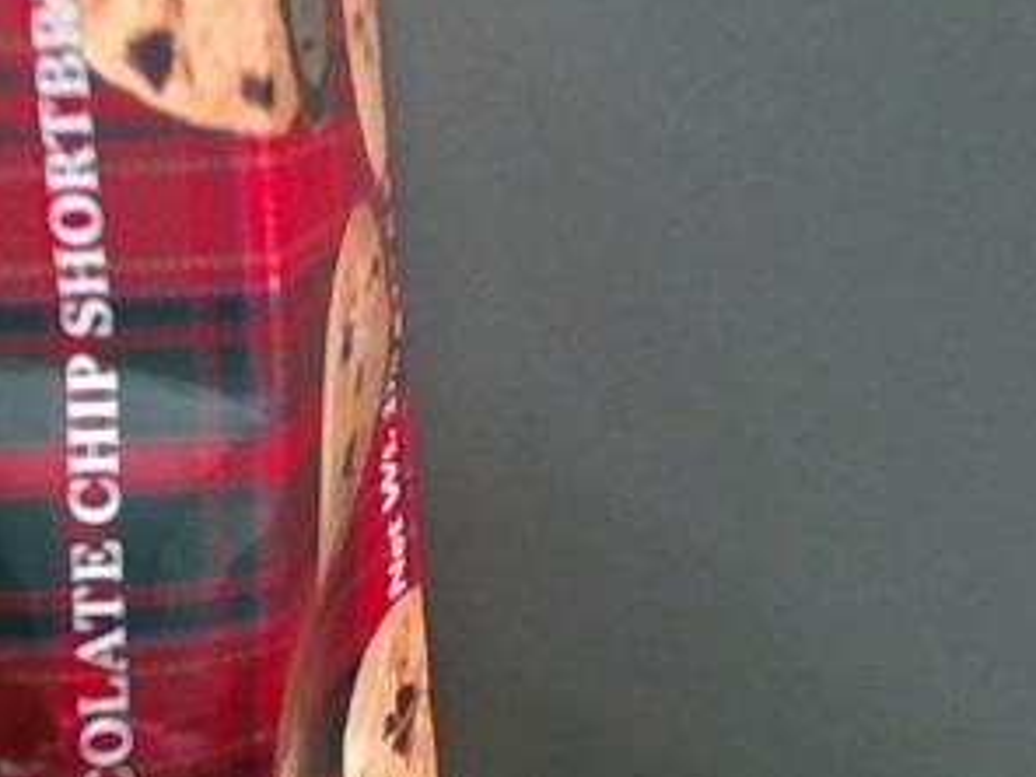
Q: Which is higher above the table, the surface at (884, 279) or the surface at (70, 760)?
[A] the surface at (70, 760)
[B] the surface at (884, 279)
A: [A] the surface at (70, 760)
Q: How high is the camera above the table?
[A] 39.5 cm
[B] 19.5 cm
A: [B] 19.5 cm
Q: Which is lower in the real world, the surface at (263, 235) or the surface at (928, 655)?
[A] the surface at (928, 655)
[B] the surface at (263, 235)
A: [A] the surface at (928, 655)
